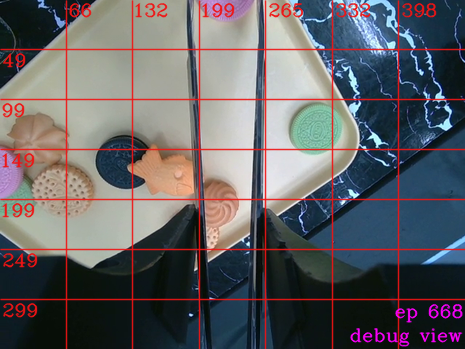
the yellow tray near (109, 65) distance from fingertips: 0.156 m
